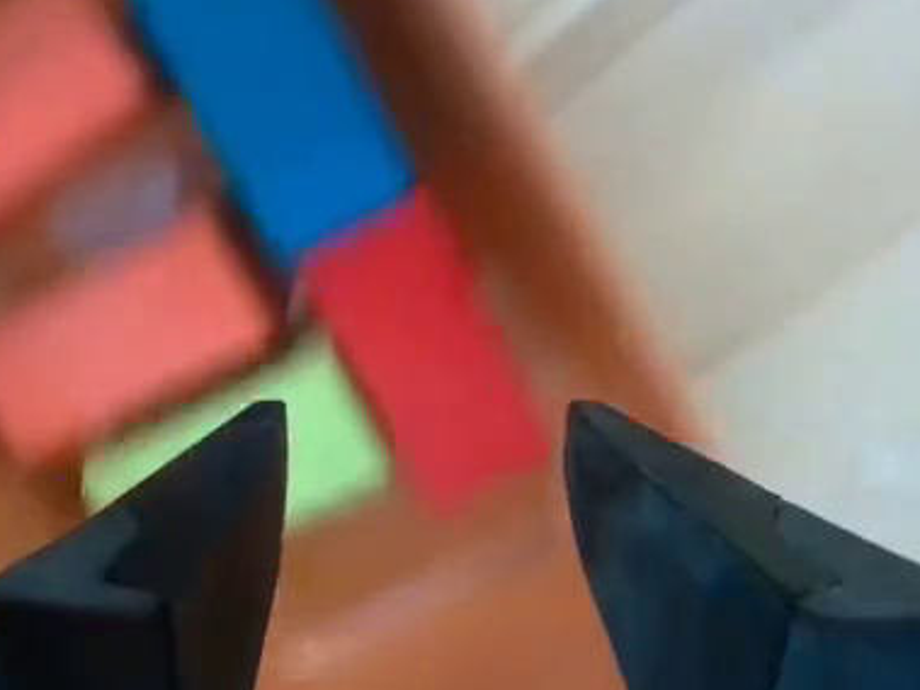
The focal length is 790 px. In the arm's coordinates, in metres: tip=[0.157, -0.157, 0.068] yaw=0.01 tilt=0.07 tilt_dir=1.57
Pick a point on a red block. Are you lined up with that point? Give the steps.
Red block: pixel (392, 280)
Where the gripper would land: (412, 323)
Error right in the image ≈ -0.004 m
Error up in the image ≈ 0.010 m
Image right, in the arm's axes = (cos(yaw), sin(yaw)) = (cos(0.01), sin(0.01)) = (1.000, 0.010)
Image up, in the arm's axes = (-sin(yaw), cos(yaw)) = (-0.010, 1.000)
Move = error right * image right + error up * image up = -0.004 * (1.000, 0.010) + 0.010 * (-0.010, 1.000) = (-0.004, 0.010) m
Goal = tip + move = (0.157, -0.157) + (-0.004, 0.010) = (0.153, -0.147) m
Distance to move = sqrt((-0.004)^2 + 0.010^2) = 0.011 m
Lined up (within 0.02 m)? 0.011 < 0.02, so yes
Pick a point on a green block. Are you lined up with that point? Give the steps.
Green block: pixel (338, 462)
Where the gripper would land: (412, 323)
Error right in the image ≈ -0.015 m
Error up in the image ≈ -0.033 m
Image right, in the arm's axes = (cos(yaw), sin(yaw)) = (cos(0.01), sin(0.01)) = (1.000, 0.010)
Image up, in the arm's axes = (-sin(yaw), cos(yaw)) = (-0.010, 1.000)
Move = error right * image right + error up * image up = -0.015 * (1.000, 0.010) + (-0.033) * (-0.010, 1.000) = (-0.015, -0.033) m
Goal = tip + move = (0.157, -0.157) + (-0.015, -0.033) = (0.142, -0.190) m
Distance to move = sqrt((-0.015)^2 + (-0.033)^2) = 0.036 m
Lined up (within 0.02 m)? 0.036 >= 0.02, so no
